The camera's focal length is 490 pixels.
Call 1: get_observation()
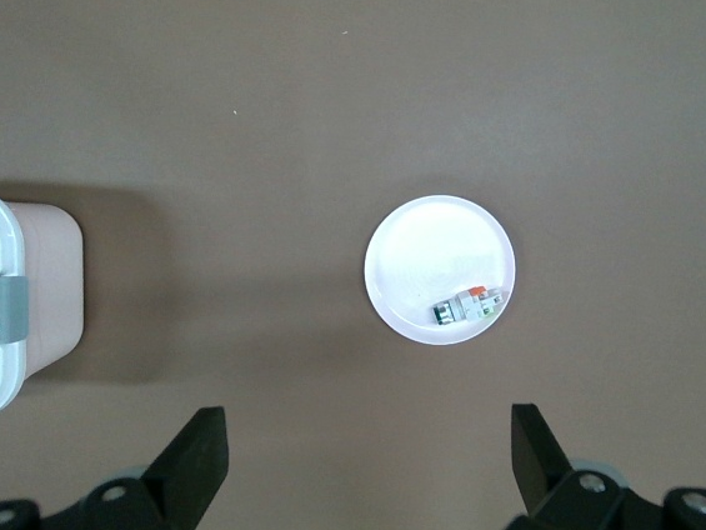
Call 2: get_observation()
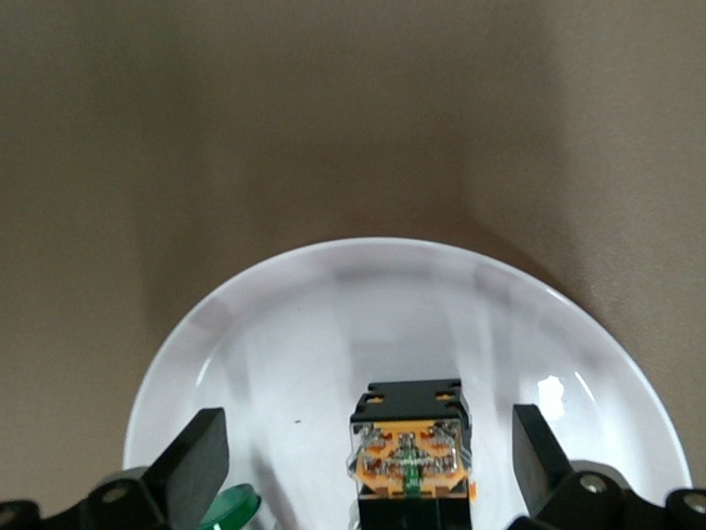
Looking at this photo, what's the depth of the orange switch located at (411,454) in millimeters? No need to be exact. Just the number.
134
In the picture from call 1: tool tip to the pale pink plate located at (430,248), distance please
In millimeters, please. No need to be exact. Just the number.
443
